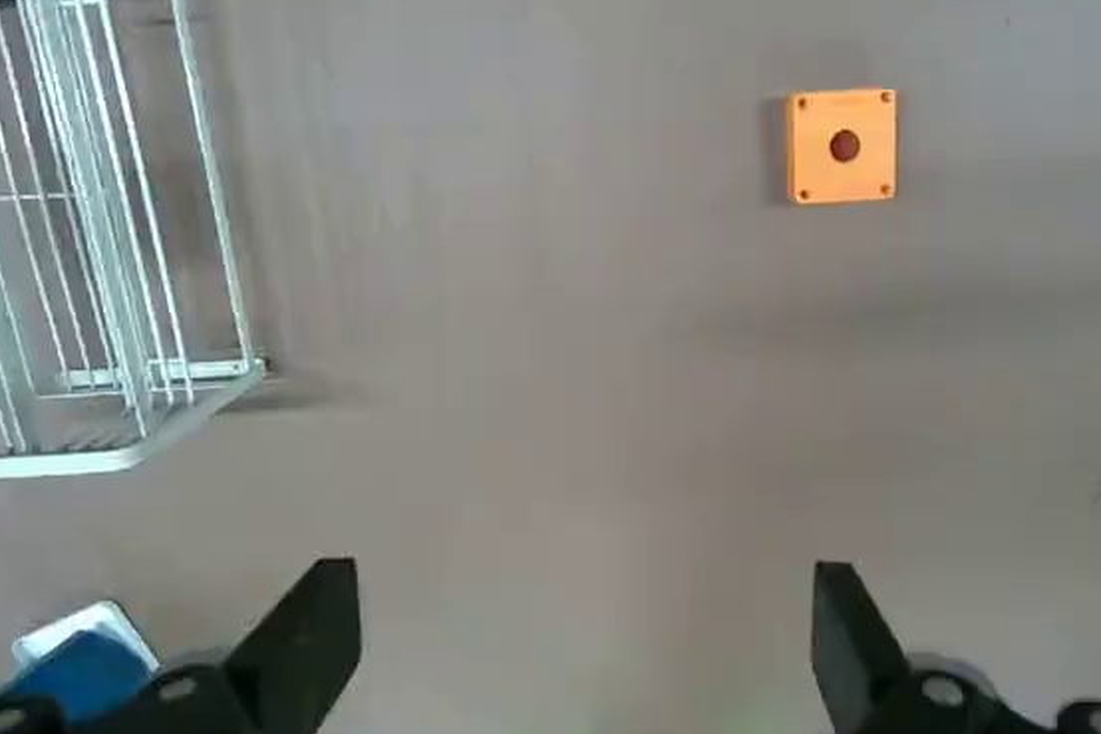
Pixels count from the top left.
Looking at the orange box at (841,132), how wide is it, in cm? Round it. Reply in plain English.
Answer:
The real-world width of the orange box at (841,132) is close to 7 centimetres.
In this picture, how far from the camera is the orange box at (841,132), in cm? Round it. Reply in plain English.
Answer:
The orange box at (841,132) is at a depth of 55 centimetres.
